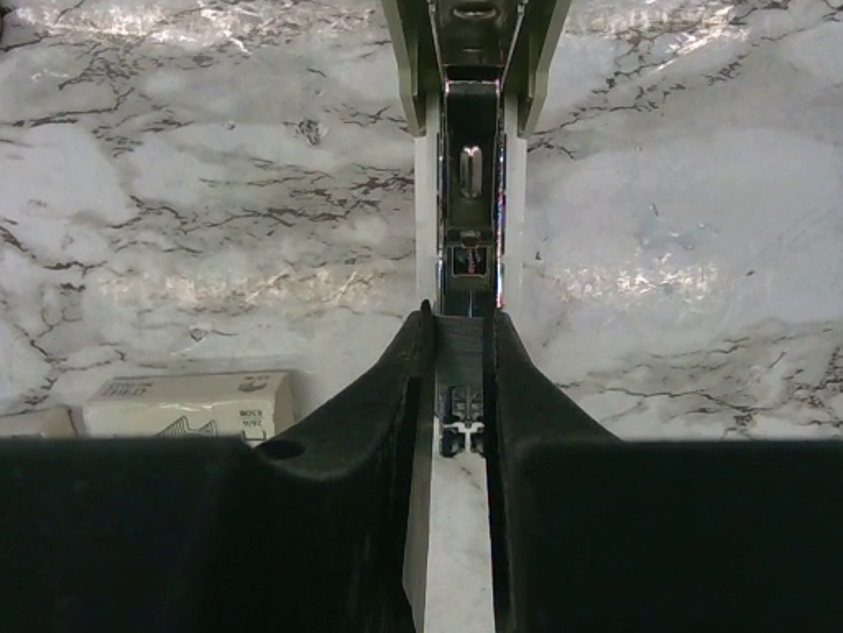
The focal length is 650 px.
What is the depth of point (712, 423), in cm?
20.5
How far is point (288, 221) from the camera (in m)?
0.182
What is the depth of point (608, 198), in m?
0.185
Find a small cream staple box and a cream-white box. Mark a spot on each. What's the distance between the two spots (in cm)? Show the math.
Small cream staple box: pixel (209, 405), depth: about 17.9 cm
Cream-white box: pixel (48, 423), depth: about 19.0 cm
Difference across the image: about 5.4 cm
Depth difference = 19.0 - 17.9 = 1.1 cm
Straight-line distance = sqrt(difference across the image^2 + depth difference^2) = sqrt(5.4^2 + 1.1^2) = 5.5 cm
